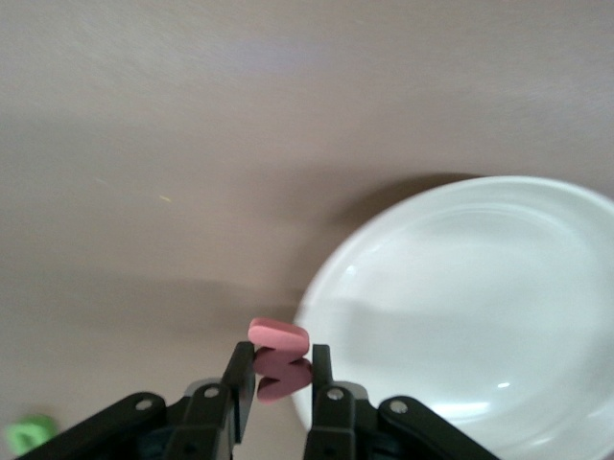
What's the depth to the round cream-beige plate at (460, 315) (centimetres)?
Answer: 20.9
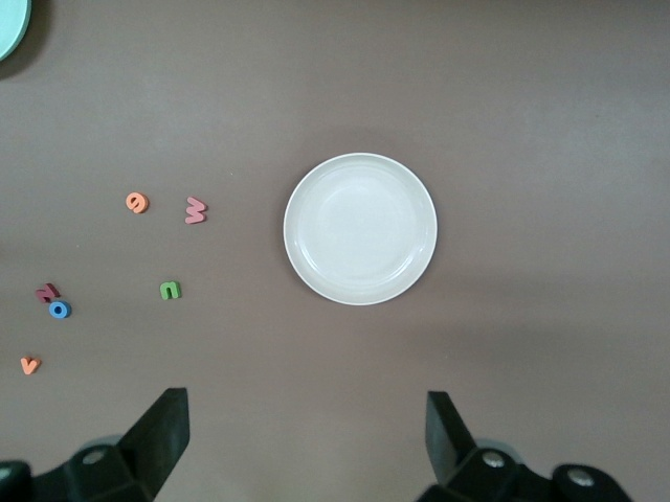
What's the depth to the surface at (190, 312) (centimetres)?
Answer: 57.3
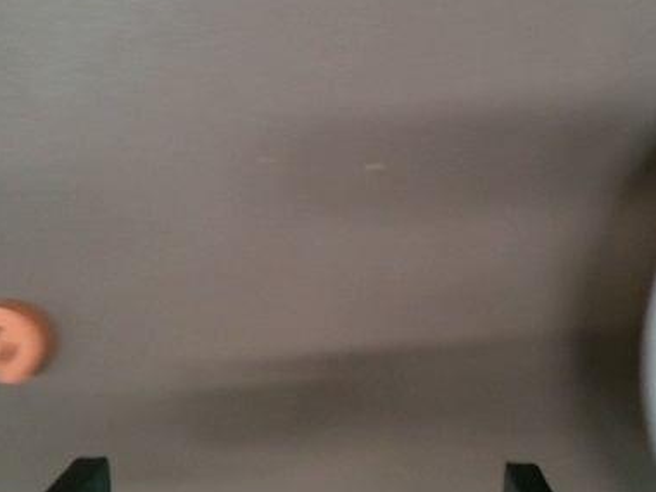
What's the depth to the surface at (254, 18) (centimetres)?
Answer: 19.8
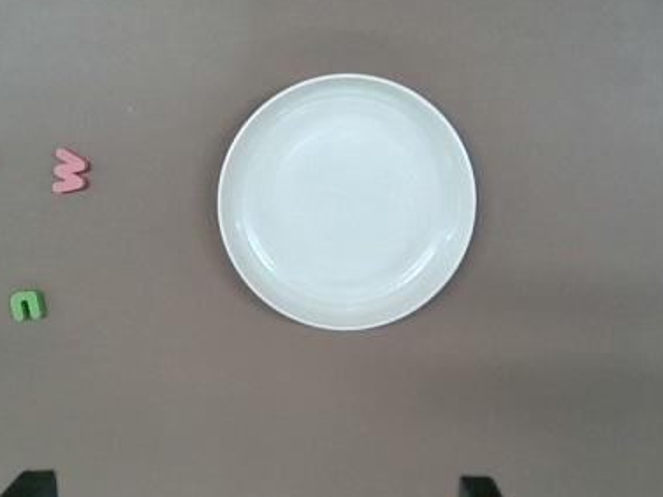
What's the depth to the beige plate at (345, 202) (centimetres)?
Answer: 54.3
